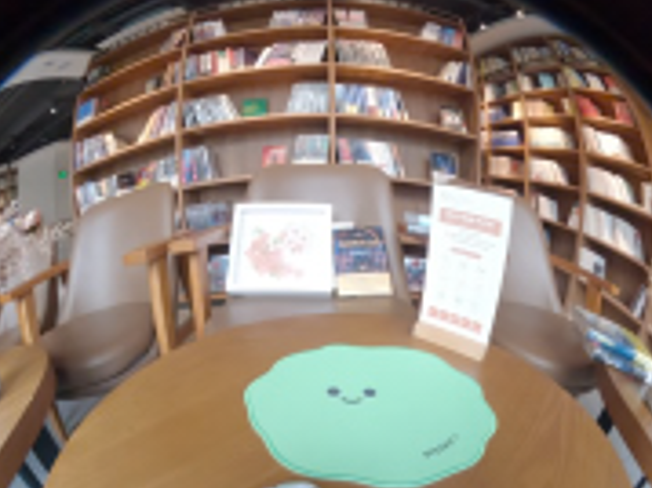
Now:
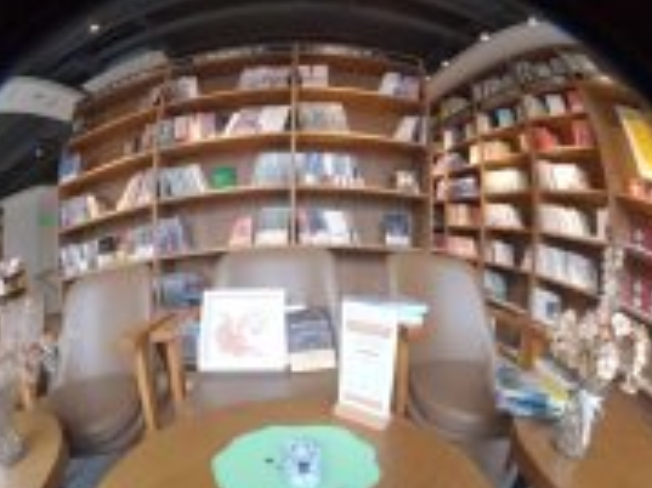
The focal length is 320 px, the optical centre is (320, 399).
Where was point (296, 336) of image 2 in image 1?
[345, 256]
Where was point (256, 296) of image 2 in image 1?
[297, 210]
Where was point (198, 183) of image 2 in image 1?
[227, 113]
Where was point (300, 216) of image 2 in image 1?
[340, 145]
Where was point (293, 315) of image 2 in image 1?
[341, 232]
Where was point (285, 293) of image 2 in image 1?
[332, 208]
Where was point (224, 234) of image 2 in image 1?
[255, 163]
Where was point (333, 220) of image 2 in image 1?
[376, 151]
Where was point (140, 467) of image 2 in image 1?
[136, 402]
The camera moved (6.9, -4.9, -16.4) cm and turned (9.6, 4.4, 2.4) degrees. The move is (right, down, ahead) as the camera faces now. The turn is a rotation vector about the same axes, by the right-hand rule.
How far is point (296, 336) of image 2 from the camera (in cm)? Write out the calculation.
Match in image 1: (345, 256)
Lens distortion: too large to triangulate
Depth by eye ≈ 105.0 cm
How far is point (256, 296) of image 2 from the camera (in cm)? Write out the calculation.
Match in image 1: (297, 210)
Lens distortion: too large to triangulate
Depth by eye ≈ 105.0 cm
